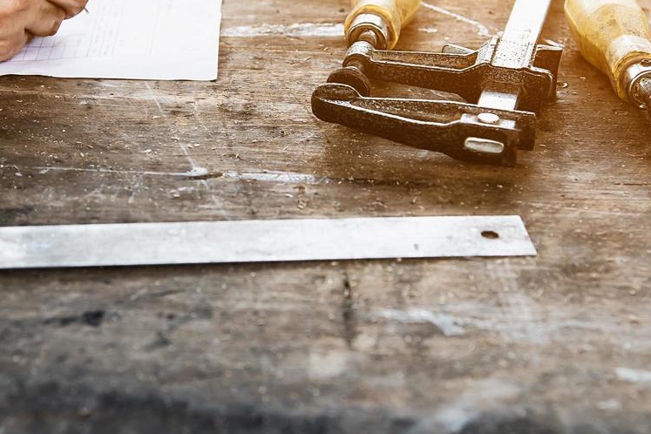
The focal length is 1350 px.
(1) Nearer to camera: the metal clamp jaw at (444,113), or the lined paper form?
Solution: The metal clamp jaw
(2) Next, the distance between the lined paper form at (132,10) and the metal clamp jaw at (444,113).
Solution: 173 millimetres
